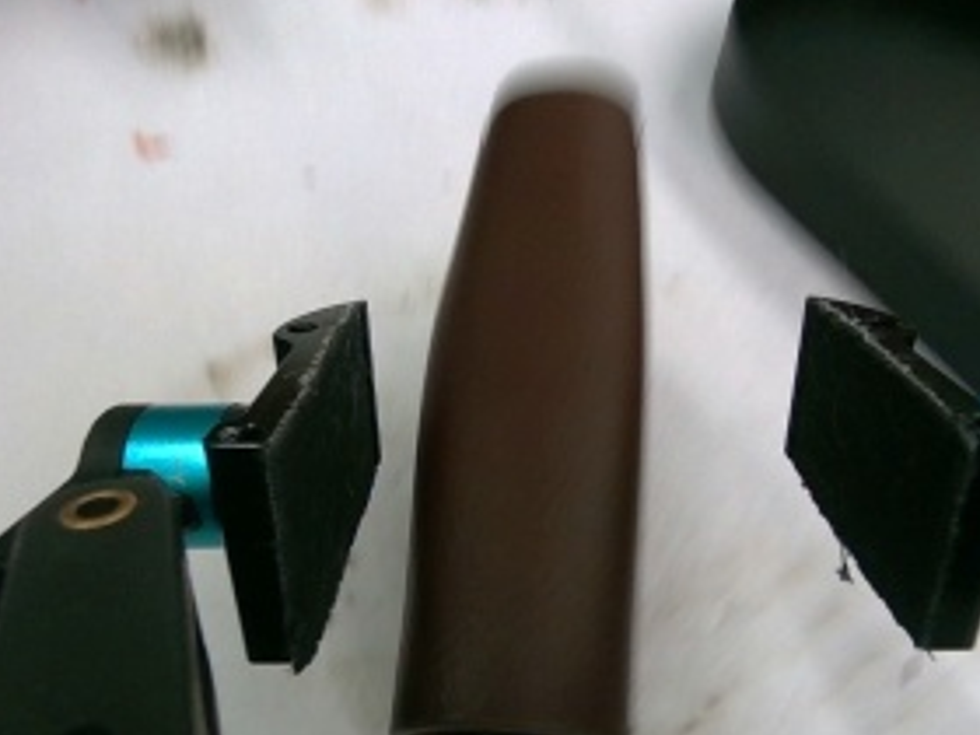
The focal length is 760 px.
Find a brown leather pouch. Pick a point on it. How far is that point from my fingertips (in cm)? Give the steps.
Where the fingertips would meet: at (584, 442), depth ≈ 11.2 cm
Brown leather pouch: at (512, 684), depth ≈ 8.8 cm
Forward = object depth - fingertip depth = 8.8 - 11.2 = -2.4 cm
Right of the fingertips ≈ -1.0 cm
Down from the fingertips ≈ 2.7 cm
Total distance = √(forward² + right² + down²) = √((-2.4)² + (-1.0)² + 2.7²) = 3.7 cm
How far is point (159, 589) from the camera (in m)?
0.061
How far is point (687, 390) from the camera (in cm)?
19.6
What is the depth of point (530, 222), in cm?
13.1
